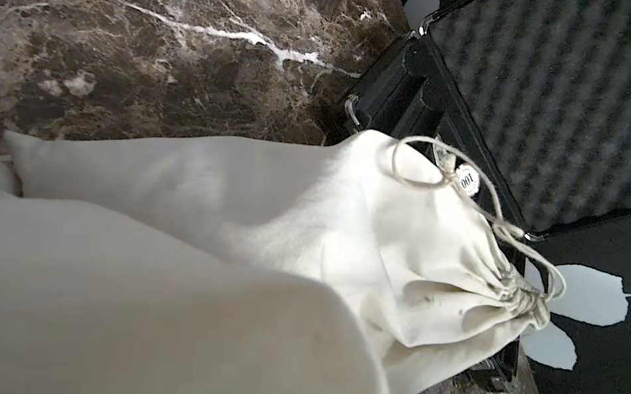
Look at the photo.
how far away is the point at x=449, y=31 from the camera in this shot 505 mm.
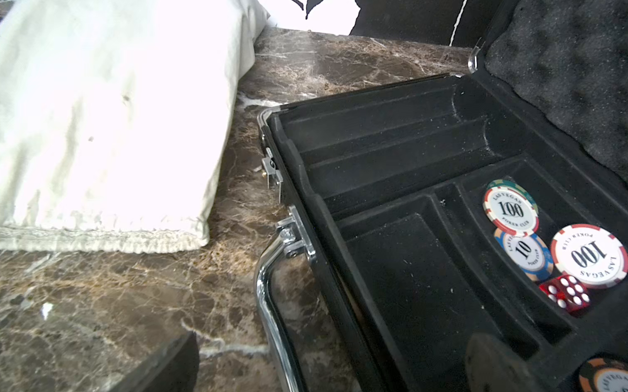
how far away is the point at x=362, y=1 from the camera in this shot 365 mm.
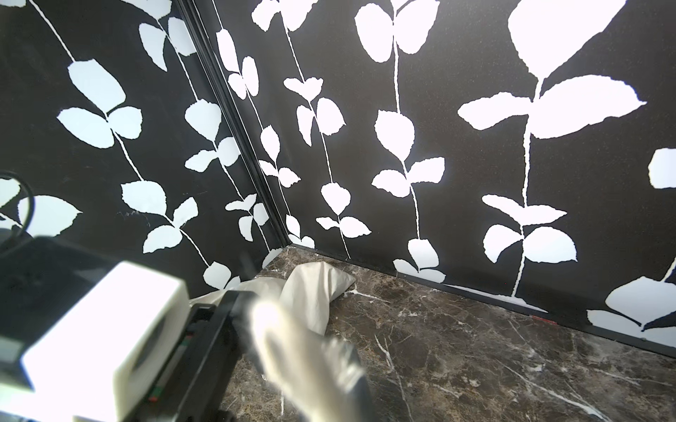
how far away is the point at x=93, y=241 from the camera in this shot 524 mm.
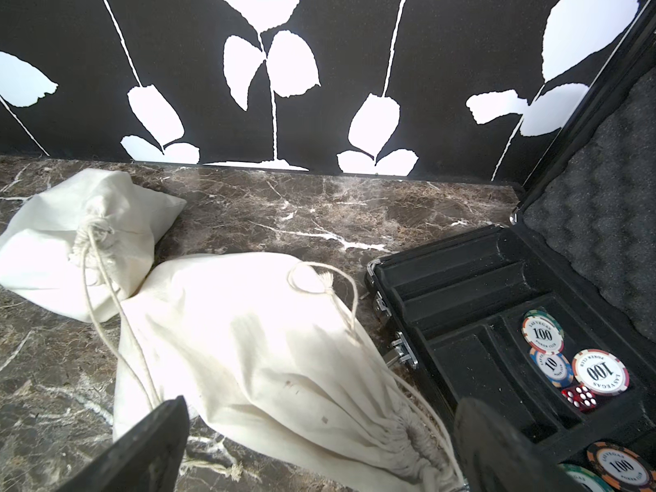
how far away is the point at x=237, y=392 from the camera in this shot 189 mm.
